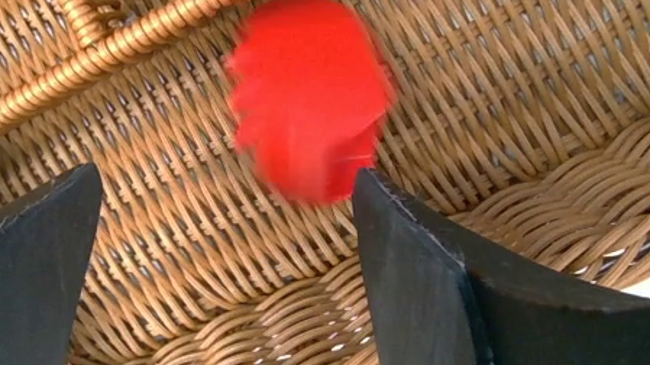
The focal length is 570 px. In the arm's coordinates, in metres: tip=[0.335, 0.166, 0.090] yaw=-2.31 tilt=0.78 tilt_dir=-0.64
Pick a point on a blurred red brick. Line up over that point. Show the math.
Blurred red brick: at (309, 100)
Going straight down, the gripper lands at: (243, 149)
Error right in the picture ≈ 0.021 m
Error up in the picture ≈ 0.018 m
Picture right, in the arm's axes = (cos(yaw), sin(yaw)) = (cos(-2.31), sin(-2.31)) = (-0.674, -0.739)
Picture up, in the arm's axes = (-sin(yaw), cos(yaw)) = (0.739, -0.674)
Move = error right × picture right + error up × picture up = 0.021 × (-0.674, -0.739) + 0.018 × (0.739, -0.674) = (-0.001, -0.028) m
Goal = tip + move = (0.335, 0.166) + (-0.001, -0.028) = (0.334, 0.138) m
Length of the move = √((-0.001)² + (-0.028)²) = 0.028 m
Lined up already (within 0.02 m)? 0.028 ≥ 0.02, so no
